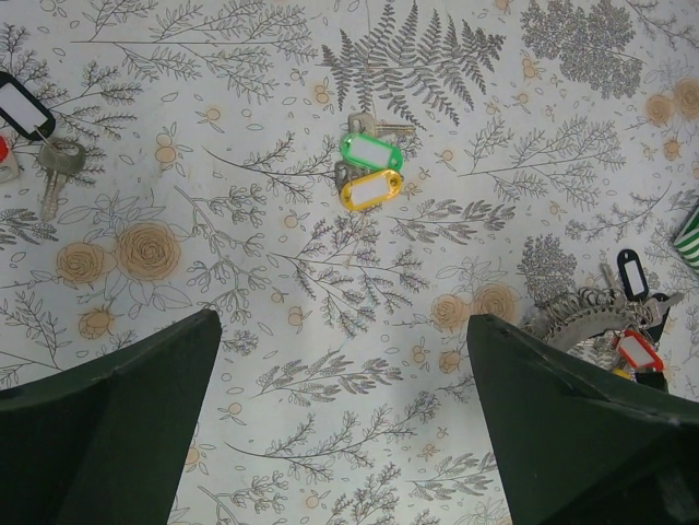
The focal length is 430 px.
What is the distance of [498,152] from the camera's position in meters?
0.35

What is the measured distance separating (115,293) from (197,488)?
0.463 ft

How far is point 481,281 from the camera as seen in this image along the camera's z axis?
1.119 ft

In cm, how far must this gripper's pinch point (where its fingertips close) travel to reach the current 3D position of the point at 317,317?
16.0

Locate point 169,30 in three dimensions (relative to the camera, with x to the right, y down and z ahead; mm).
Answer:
(-122, -160, 282)

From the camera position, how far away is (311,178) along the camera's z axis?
1.005ft

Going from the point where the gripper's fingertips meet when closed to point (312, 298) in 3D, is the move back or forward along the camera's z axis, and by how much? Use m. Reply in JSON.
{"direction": "forward", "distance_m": 0.157}

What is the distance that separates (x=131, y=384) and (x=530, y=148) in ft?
1.16

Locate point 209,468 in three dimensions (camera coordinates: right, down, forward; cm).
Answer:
(-9.7, 13.6, 28.7)

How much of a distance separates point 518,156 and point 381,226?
135mm

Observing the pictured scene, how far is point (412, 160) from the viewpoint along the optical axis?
1.072 feet

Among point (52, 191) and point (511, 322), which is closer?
point (52, 191)

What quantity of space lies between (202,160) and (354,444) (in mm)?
229

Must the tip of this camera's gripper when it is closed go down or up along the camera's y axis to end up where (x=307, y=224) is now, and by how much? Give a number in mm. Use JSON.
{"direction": "up", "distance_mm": 50}

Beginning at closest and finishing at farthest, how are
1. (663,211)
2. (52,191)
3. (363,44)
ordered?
(52,191), (363,44), (663,211)

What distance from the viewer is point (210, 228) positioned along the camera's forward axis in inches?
11.34

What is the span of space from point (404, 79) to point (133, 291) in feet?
0.81

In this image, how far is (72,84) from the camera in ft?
0.88

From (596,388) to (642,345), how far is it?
34.6cm

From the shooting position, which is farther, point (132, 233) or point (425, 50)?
point (425, 50)

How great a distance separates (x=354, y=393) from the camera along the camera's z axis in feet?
1.03

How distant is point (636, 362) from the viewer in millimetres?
356

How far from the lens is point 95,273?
0.885 ft

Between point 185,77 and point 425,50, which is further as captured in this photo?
point 425,50

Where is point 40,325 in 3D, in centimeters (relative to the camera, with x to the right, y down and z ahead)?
(-19.4, 3.5, 26.1)

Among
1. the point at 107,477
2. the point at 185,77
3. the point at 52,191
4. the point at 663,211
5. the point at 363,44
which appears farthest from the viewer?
the point at 663,211

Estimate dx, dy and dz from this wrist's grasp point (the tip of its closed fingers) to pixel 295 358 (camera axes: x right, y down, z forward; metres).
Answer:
(-0.036, 0.045, 0.153)
